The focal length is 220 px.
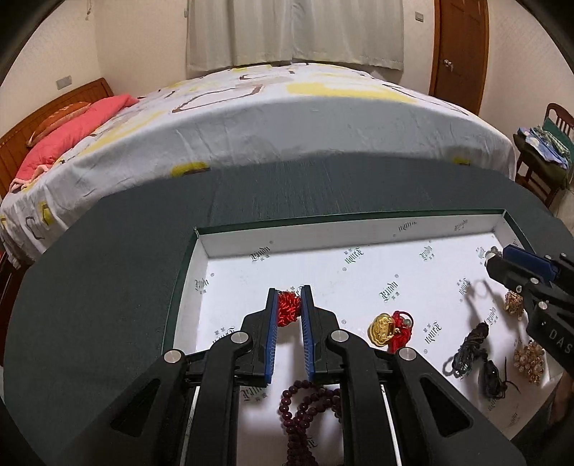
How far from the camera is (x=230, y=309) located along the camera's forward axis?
0.496ft

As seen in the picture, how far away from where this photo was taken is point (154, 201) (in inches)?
11.03

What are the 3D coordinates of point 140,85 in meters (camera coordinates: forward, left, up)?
(1.165, 1.241, 1.286)

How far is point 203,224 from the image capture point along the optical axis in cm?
23.5

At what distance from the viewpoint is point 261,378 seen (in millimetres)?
61

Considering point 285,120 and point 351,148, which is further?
point 351,148

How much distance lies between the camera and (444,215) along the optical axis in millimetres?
166

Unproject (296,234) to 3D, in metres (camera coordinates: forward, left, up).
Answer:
(0.172, -0.005, 0.004)

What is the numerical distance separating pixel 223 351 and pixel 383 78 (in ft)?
6.631

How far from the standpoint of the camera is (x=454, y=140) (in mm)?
331

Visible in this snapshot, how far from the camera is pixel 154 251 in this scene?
0.680 ft

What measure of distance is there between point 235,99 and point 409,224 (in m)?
0.387

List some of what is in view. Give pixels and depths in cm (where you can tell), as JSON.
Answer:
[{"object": "bed", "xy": [287, 118], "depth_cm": 32.1}, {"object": "red knotted ornament", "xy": [289, 309], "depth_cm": 11.7}, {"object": "white-lined tray", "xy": [348, 233], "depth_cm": 17.4}, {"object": "chair", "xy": [543, 171]}, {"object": "round dark table", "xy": [107, 287], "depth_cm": 17.3}]

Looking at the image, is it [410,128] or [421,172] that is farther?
[410,128]

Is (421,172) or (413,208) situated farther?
(421,172)

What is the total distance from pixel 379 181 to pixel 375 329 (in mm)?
222

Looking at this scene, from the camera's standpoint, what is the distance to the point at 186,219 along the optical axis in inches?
9.57

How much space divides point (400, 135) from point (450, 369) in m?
0.374
